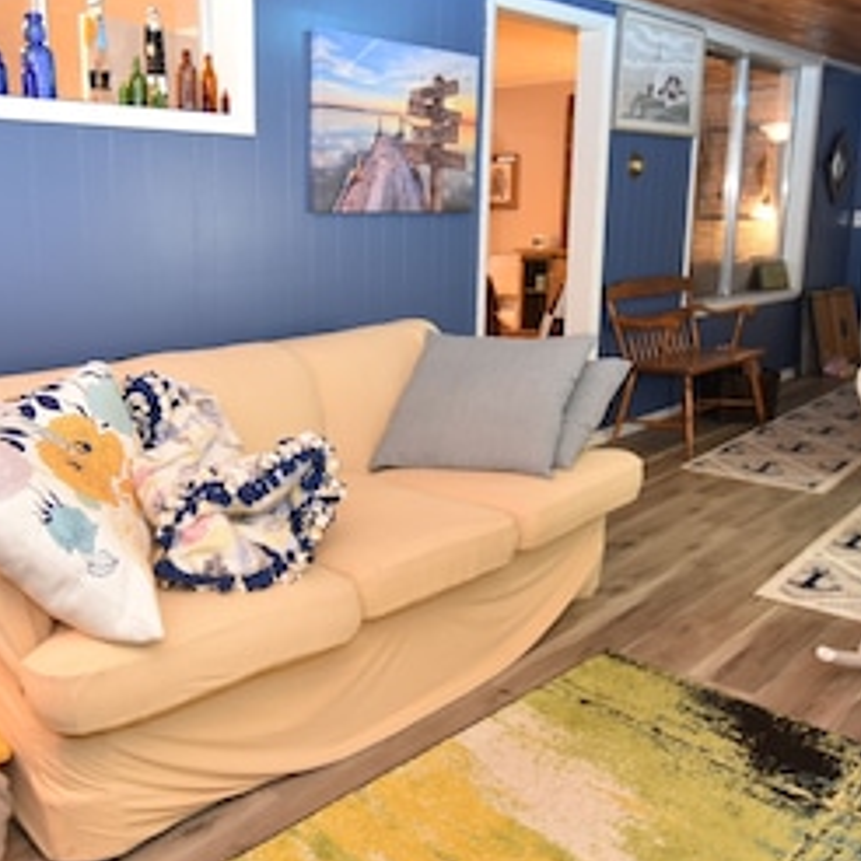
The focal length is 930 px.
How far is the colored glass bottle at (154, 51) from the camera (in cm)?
290.0
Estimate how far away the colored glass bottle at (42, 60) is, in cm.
260.5
